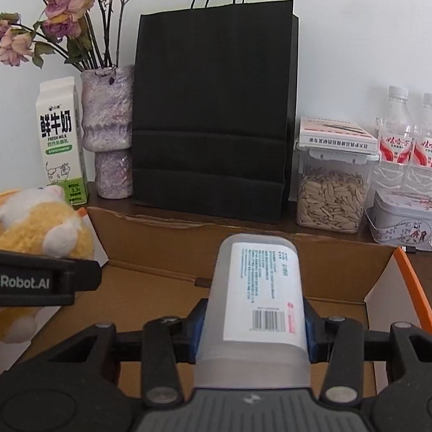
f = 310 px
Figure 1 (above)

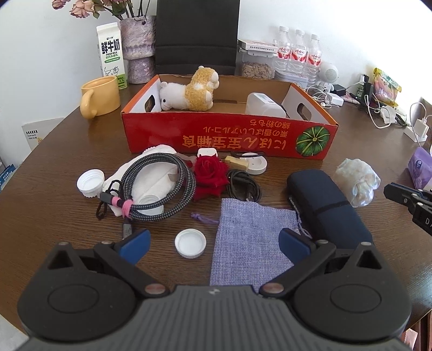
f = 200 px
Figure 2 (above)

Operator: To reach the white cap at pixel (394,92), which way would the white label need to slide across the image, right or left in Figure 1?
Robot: right
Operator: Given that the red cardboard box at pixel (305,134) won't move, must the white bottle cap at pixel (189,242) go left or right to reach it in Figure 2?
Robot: right
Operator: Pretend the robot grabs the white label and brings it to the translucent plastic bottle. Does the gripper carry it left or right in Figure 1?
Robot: right
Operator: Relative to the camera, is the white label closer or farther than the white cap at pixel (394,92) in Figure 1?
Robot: closer
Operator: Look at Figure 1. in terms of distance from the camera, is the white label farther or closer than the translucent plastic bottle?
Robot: closer
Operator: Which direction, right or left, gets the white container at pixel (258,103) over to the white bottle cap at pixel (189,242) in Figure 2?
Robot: left
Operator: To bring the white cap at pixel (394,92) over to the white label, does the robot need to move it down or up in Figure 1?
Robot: down
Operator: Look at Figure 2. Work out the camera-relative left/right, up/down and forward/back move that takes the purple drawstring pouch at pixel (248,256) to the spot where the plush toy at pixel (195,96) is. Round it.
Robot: left: 7 cm, up: 24 cm, forward: 20 cm
